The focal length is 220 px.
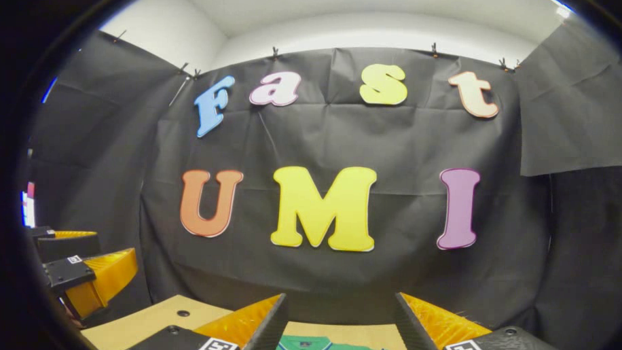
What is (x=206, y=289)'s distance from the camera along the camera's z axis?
0.697 m

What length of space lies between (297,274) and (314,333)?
10.08 inches

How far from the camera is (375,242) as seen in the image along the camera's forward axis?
2.169 feet

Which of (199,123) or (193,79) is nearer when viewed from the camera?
(199,123)

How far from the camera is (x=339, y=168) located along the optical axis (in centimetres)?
77.0

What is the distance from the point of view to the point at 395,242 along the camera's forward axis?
0.648 metres

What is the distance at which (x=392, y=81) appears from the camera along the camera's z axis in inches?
35.58

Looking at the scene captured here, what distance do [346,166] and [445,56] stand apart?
1026 millimetres

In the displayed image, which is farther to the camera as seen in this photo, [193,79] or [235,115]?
[193,79]

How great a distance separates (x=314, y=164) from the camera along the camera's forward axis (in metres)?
0.794

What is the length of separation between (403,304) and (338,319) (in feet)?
2.334

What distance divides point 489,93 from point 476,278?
1029mm

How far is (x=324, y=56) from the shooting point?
0.990m

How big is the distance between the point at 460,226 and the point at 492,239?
16.9 cm

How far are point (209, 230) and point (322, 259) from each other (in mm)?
458

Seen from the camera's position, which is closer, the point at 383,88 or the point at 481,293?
the point at 481,293

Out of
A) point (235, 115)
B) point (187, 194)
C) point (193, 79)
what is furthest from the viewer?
point (193, 79)

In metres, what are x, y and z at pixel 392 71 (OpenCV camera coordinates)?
(0.381, -0.611, 0.924)

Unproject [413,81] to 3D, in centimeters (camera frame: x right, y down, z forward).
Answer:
(46.8, -53.3, 88.4)

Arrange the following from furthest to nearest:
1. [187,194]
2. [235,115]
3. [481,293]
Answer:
[235,115] > [187,194] > [481,293]

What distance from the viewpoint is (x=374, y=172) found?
743mm

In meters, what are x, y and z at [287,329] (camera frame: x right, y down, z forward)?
(-0.107, 0.596, 0.569)

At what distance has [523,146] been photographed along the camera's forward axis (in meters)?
0.618
